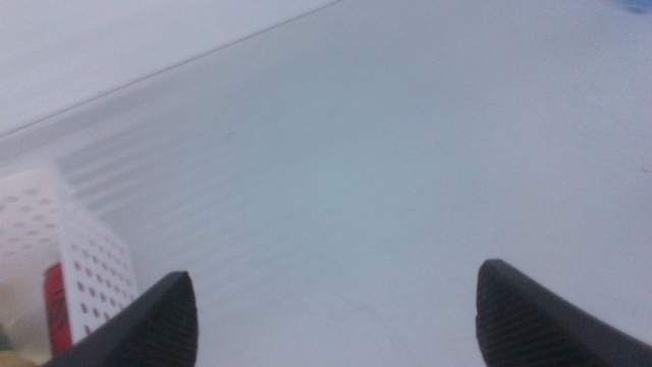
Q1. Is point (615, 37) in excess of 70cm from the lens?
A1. nope

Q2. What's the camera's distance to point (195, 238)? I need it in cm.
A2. ~46.4cm

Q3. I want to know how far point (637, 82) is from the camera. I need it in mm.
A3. ~483mm

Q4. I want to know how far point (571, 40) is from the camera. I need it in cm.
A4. ~51.9cm

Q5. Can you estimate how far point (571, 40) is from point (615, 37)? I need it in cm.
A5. ~4.8cm

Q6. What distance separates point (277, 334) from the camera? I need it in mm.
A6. ~409mm

